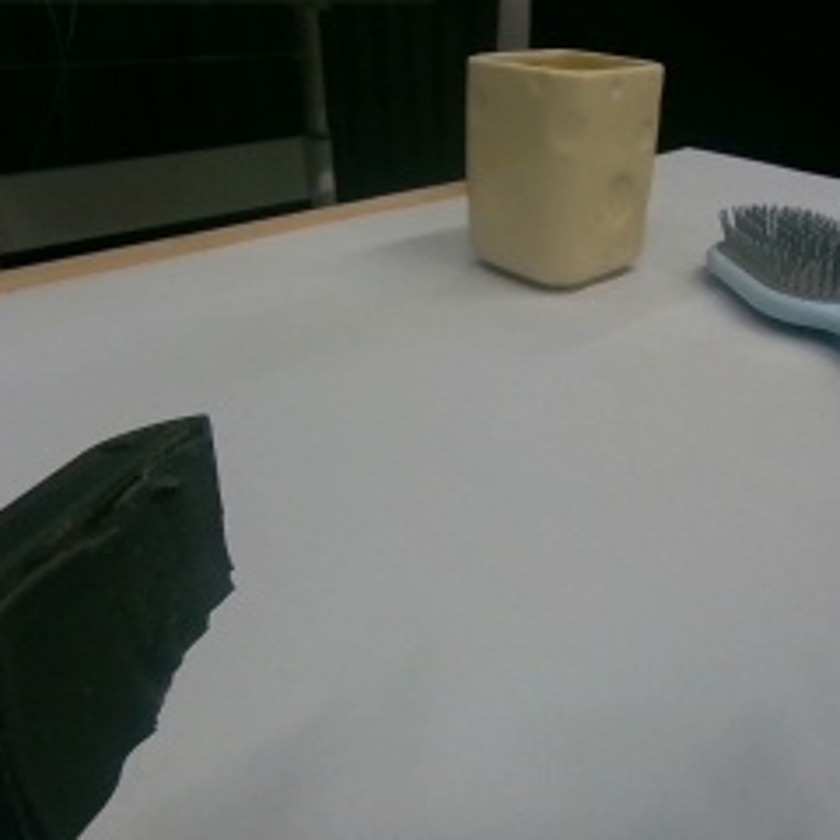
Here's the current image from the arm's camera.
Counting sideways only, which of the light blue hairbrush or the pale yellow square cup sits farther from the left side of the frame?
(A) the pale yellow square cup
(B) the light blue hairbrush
B
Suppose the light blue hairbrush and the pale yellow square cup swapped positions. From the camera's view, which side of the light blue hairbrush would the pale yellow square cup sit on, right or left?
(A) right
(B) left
A
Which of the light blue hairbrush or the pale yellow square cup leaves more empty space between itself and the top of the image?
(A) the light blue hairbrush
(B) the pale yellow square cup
A
